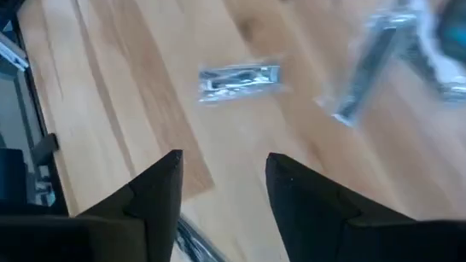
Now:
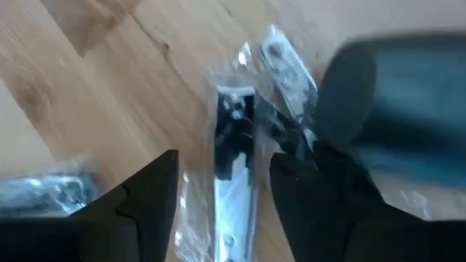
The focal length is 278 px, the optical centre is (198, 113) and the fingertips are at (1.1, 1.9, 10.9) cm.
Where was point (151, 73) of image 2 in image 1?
[325, 14]
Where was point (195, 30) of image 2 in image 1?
out of view
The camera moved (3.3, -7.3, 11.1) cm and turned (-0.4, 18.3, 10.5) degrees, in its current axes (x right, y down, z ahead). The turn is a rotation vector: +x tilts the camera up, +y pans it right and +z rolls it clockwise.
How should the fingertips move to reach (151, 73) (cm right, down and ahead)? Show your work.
In image 1: (325, 14)
Lens distortion: small
With the camera's turn undone = (325, 14) rotated by (0.4, -18.3, -10.5) degrees = (211, 7)
Shift in y = 7 - 73 = -66 px
Pixels from centre = 7 - 113 = -106 px
Depth = (focal length · move down - pixels from centre · move ahead) / shift = (278 · (-7.3) - (-106) · 11.1) / (-66) = (-2029.4 - (-1176.6)) / (-66) = -852.8 / (-66) = 12.9 cm
Right of the camera = (x - centre x) · depth / focal length = (151 - 198) · 12.9 / 278 = -2.2 cm
Down from the camera = (y - centre y) · depth / focal length = (73 - 113) · 12.9 / 278 = -1.9 cm
From the fingertips = (right, down, depth) - fingertips = (-2.2, -1.9, 12.9) - (1.1, 1.9, 10.9) = (-3.3, -3.8, 2.0) cm
Between the fingers? no
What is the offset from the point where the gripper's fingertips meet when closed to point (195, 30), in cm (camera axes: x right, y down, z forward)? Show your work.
In image 1: out of view, so can't triangulate
Depth ≈ 11.9 cm
Right of the camera = (x - centre x) · depth / focal length = (195 - 198) · 11.9 / 278 = -0.1 cm
Down from the camera = (y - centre y) · depth / focal length = (30 - 113) · 11.9 / 278 = -3.6 cm
From the fingertips = (right, down, depth) - fingertips = (-0.1, -3.6, 11.9) - (1.1, 1.9, 10.9) = (-1.2, -5.5, 1.0) cm
Between the fingers? no
